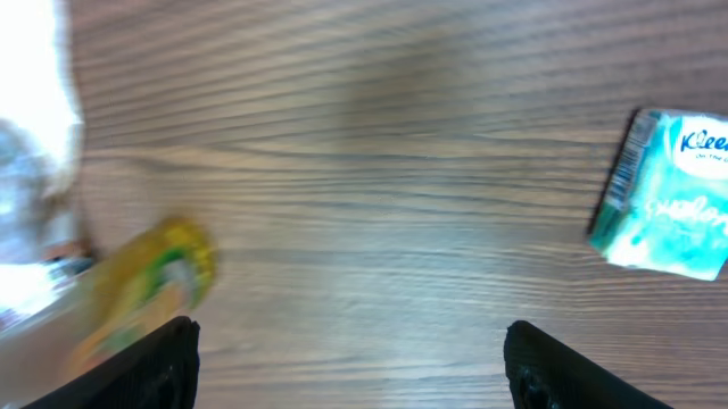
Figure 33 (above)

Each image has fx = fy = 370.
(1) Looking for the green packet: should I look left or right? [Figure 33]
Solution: right
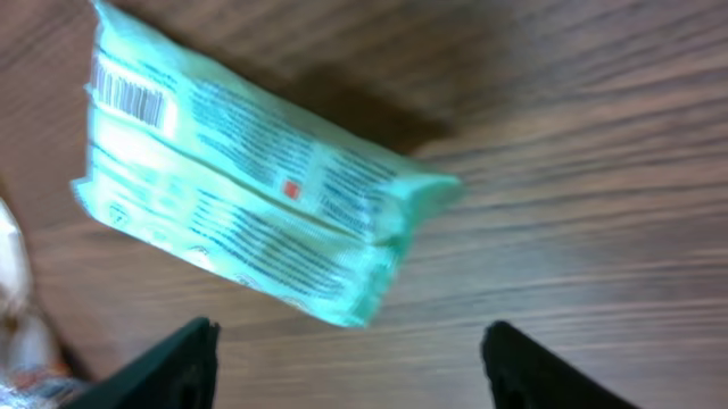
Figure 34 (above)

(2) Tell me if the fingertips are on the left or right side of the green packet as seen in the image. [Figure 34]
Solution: right
